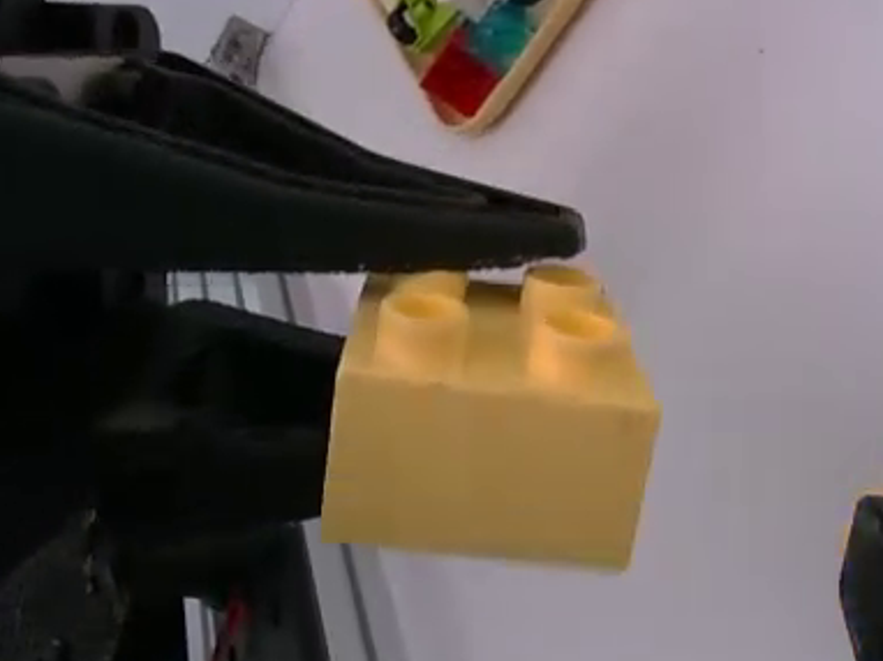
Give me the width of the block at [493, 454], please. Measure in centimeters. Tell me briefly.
A gripper closing on the block at [493, 454] needs an opening of about 3.3 cm.
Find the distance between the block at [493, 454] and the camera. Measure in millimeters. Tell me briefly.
The distance between the lens and the block at [493, 454] is 92 mm.
